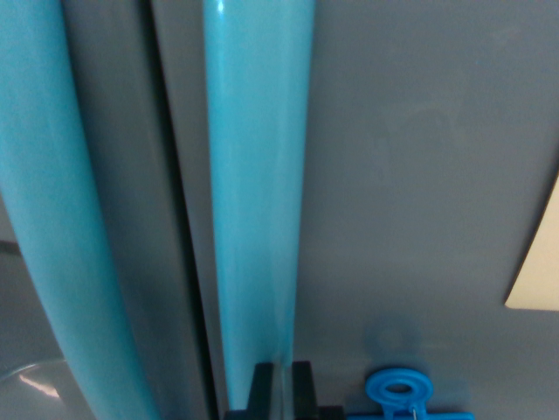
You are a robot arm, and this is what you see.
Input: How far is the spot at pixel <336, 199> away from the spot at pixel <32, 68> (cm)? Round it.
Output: 9
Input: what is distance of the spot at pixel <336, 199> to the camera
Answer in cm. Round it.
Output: 16
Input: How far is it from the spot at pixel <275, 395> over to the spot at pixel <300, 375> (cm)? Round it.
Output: 1
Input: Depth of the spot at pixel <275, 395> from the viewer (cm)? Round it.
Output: 14
